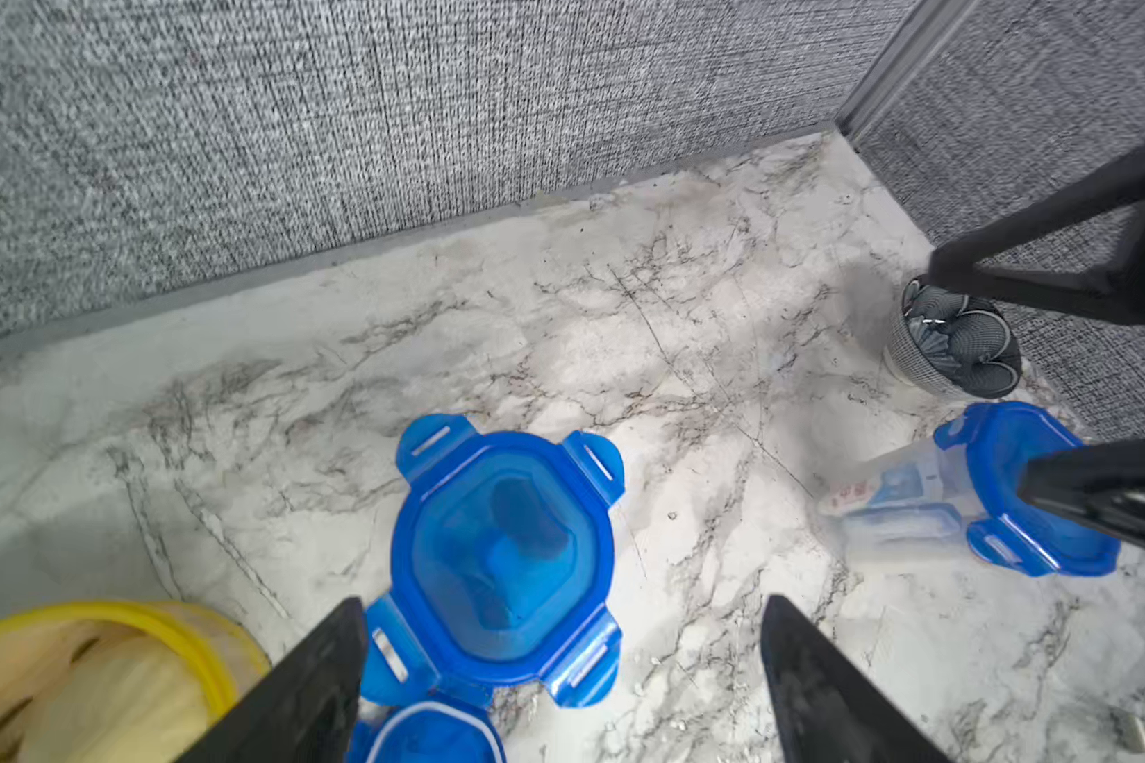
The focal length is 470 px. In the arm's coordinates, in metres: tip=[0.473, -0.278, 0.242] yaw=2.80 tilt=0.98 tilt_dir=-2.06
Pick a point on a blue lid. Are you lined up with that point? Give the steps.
Blue lid: pixel (490, 614)
Going straight down, the gripper lands at: (503, 619)
Offset right in the picture: about -0.005 m
Offset up in the picture: about 0.001 m
Picture right, in the arm's axes = (cos(yaw), sin(yaw)) = (cos(2.80), sin(2.80)) = (-0.942, 0.335)
Picture up, in the arm's axes = (-sin(yaw), cos(yaw)) = (-0.335, -0.942)
Move = offset right * picture right + offset up * picture up = -0.005 * (-0.942, 0.335) + 0.001 * (-0.335, -0.942) = (0.004, -0.003) m
New position = tip + move = (0.473, -0.278) + (0.004, -0.003) = (0.477, -0.281) m
Length of the move = sqrt(0.004^2 + (-0.003)^2) = 0.005 m
Lined up (within 0.02 m)? 0.005 < 0.02, so yes
